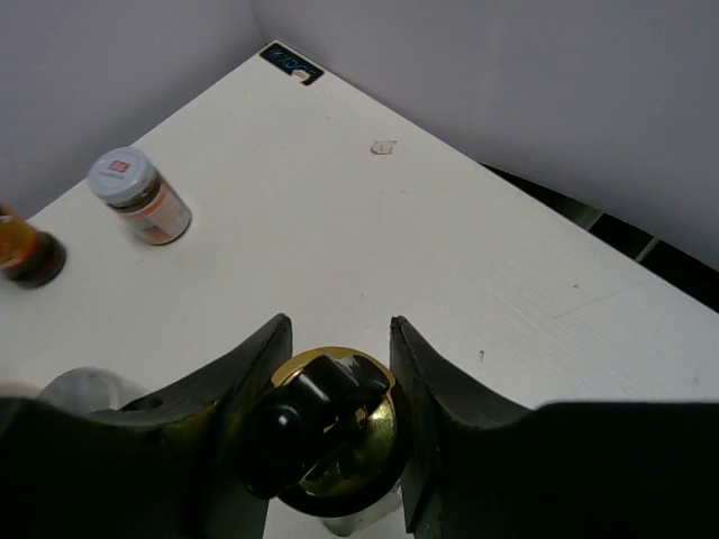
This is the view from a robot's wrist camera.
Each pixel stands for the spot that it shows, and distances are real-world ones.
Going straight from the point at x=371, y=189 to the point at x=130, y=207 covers 24.7 cm.
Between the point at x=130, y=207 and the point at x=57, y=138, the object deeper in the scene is the point at x=57, y=138.
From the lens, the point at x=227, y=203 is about 50.8 cm away.
